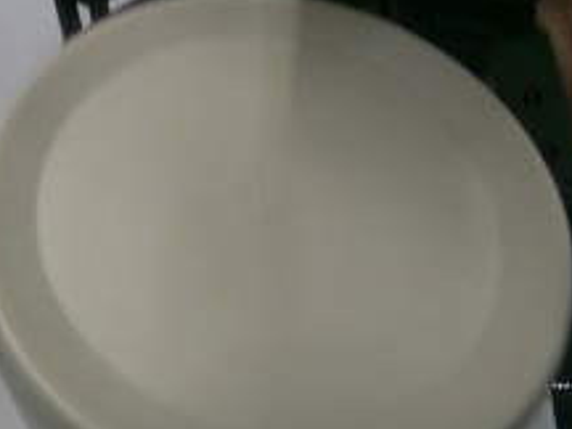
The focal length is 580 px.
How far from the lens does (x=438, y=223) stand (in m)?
0.081

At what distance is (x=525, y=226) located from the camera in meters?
0.081

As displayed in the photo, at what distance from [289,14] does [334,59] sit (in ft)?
0.034

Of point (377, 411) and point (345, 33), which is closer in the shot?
point (377, 411)

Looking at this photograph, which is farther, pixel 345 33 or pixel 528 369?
pixel 345 33

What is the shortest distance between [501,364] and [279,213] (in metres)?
0.033

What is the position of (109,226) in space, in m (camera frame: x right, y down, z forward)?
(-0.023, 0.002, 0.073)

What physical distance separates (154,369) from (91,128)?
35 millimetres

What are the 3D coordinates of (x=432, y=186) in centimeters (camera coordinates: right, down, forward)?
(2.0, -0.4, 8.3)

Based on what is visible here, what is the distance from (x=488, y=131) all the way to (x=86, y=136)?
0.187 ft

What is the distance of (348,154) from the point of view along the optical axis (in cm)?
8.4

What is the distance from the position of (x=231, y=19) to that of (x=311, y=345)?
51 millimetres

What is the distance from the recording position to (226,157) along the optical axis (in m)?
0.080

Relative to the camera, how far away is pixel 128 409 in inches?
2.38

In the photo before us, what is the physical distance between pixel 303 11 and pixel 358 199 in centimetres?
3.2

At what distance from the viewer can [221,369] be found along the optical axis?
67 mm

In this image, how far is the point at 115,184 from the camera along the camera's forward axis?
7.6 centimetres

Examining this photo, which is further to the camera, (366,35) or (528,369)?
(366,35)

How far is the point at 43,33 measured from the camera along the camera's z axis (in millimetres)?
272

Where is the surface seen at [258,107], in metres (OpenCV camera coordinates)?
(-0.004, -0.015, 0.084)

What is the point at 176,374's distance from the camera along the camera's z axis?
0.065 meters
